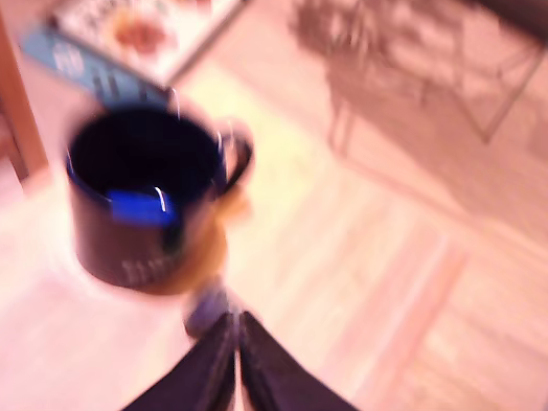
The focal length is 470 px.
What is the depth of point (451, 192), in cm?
134.1
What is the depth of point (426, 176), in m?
1.36
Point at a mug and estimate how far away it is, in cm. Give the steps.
Location: (146, 170)
Endpoints: (81, 263), (185, 117)
Size in the image = sqrt((185 - 81)^2 + (263 - 117)^2) = 179 px
Real size: about 10.8 cm
Distance from the camera = focal length * real size / size in the image = 470 * 10.8 / 179 = 28.4 cm
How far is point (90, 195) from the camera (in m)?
0.22
